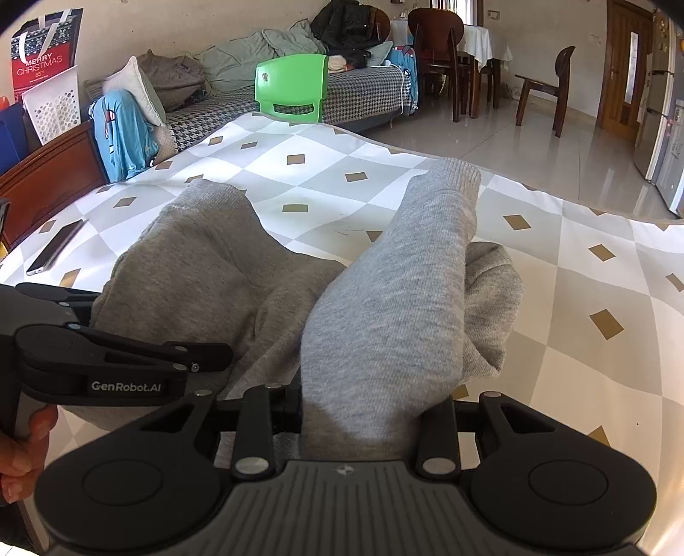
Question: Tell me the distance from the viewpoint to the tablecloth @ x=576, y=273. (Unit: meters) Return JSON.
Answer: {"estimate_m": 0.383}

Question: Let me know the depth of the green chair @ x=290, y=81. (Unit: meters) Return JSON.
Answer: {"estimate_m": 0.830}

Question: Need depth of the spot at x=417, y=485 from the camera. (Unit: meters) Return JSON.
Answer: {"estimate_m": 0.051}

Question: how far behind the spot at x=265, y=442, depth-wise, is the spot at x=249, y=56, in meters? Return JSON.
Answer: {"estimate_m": 1.189}

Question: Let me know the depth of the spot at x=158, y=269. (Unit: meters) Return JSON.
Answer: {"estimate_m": 0.175}

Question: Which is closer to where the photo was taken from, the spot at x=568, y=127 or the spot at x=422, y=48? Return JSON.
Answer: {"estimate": "spot at x=422, y=48"}

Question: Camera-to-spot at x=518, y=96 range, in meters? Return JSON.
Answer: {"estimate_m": 2.737}

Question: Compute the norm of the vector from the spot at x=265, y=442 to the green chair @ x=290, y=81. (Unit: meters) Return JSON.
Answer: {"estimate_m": 1.057}

